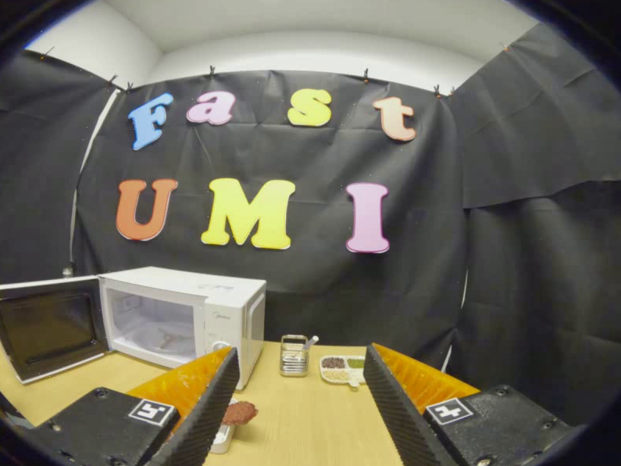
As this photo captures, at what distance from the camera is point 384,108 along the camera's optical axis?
1.054 m

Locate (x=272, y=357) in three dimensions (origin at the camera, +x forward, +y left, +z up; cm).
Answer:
(68.7, 11.5, -44.2)

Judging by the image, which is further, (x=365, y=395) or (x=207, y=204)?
(x=207, y=204)

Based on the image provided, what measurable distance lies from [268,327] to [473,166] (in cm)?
116.4

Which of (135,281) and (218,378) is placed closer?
(218,378)

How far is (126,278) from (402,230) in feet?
3.220

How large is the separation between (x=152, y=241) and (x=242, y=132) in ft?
2.186

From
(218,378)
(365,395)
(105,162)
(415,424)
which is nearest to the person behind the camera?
(415,424)

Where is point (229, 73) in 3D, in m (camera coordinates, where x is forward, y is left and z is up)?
(0.999, 0.395, 0.960)

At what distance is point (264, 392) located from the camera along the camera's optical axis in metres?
0.476

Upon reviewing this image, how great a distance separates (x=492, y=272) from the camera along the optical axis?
733 millimetres

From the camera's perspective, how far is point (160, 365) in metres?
0.487

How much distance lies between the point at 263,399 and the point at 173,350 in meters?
0.287

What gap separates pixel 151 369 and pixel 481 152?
1.432 m

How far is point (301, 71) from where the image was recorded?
3.593 feet

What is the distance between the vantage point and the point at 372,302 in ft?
3.062

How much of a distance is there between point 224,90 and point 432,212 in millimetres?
1158

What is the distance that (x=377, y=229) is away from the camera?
3.159 ft

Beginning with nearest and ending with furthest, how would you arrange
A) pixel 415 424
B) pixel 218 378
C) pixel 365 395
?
pixel 415 424
pixel 218 378
pixel 365 395

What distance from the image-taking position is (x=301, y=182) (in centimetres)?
100.2

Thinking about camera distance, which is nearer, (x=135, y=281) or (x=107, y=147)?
(x=135, y=281)

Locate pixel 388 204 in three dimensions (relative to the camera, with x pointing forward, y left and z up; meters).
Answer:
(0.969, -0.315, 0.133)

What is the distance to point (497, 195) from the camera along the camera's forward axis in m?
0.739
